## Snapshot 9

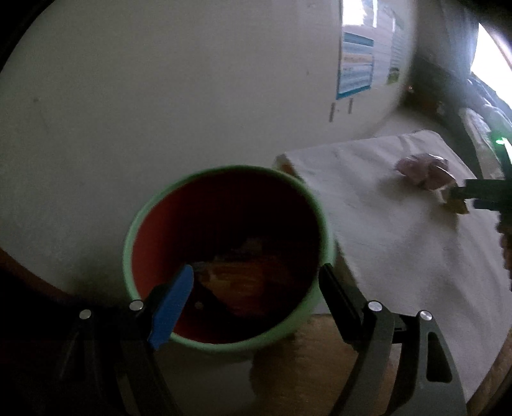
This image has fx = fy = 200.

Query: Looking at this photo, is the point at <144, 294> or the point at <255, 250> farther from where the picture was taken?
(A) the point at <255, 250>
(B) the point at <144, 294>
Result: (A)
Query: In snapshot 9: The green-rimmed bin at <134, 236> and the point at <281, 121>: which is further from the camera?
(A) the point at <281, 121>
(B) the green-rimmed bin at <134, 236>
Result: (A)
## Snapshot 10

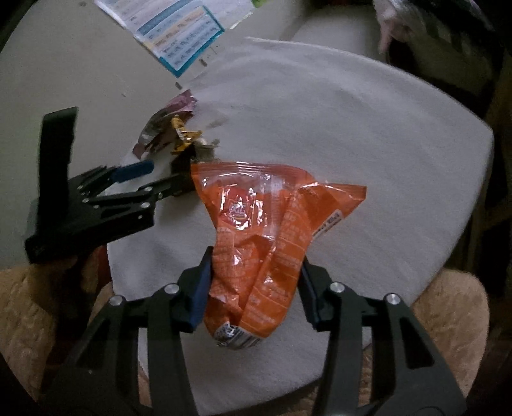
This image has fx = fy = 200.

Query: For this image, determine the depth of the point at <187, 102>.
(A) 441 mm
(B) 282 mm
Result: (B)
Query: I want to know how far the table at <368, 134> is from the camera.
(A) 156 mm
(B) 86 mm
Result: (A)
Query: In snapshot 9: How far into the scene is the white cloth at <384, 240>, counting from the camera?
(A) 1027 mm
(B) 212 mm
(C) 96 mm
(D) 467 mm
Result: (B)
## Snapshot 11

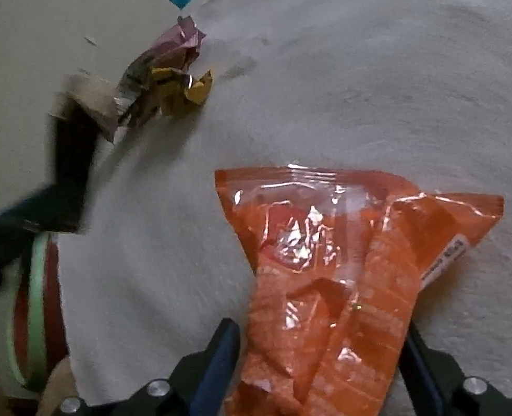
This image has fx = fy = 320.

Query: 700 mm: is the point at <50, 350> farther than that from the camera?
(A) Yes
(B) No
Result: (B)
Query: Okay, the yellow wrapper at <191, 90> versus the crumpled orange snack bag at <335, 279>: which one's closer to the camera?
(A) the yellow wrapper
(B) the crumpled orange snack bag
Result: (B)
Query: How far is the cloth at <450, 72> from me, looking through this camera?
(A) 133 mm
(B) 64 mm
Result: (A)
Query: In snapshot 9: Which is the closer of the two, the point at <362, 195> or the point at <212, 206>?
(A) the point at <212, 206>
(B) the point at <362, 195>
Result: (B)
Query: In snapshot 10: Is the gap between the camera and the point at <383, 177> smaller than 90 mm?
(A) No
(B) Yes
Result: (A)
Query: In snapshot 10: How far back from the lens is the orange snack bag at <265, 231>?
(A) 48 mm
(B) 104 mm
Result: (B)
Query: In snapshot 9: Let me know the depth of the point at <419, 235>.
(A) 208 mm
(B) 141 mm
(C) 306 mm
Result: (A)
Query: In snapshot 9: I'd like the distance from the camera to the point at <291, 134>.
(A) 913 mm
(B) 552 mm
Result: (B)
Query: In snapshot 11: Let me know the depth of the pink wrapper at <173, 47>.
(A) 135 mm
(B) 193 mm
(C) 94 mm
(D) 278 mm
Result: (D)
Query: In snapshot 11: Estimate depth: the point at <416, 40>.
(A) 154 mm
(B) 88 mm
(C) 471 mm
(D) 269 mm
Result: (A)
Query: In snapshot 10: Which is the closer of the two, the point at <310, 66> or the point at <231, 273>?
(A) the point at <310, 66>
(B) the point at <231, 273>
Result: (B)
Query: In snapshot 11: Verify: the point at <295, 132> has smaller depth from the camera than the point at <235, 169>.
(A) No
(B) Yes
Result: (A)
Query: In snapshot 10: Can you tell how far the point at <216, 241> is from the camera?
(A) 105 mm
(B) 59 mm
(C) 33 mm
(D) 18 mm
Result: (A)
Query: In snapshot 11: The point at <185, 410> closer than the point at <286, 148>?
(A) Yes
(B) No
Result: (A)
